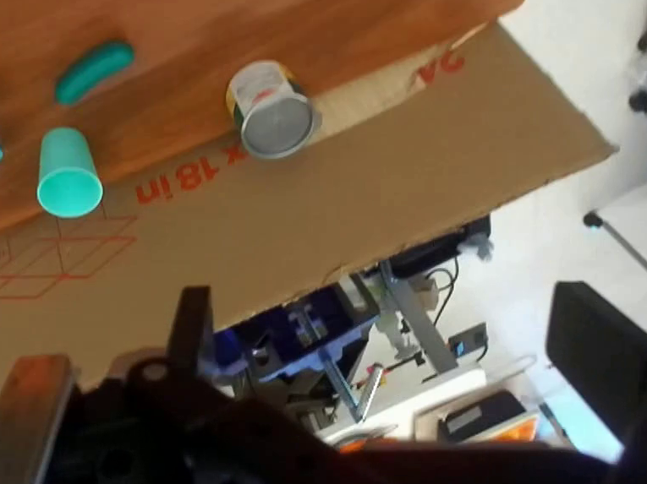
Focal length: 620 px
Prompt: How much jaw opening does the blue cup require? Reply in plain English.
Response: My estimate is 0.041m.

